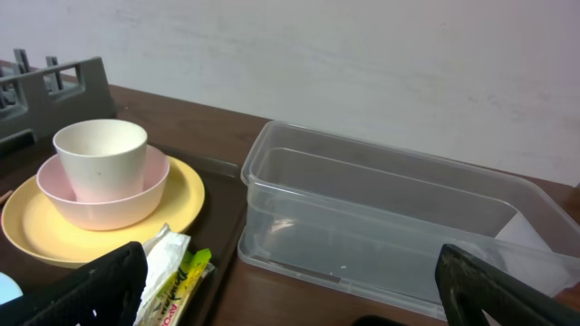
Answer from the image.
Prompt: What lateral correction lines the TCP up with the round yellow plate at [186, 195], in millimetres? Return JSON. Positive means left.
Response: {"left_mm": 123}

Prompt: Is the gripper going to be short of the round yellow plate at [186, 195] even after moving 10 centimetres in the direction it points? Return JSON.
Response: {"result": true}

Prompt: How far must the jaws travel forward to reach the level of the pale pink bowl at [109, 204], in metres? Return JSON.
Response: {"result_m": 0.149}

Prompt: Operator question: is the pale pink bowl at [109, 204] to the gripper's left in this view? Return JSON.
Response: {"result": true}

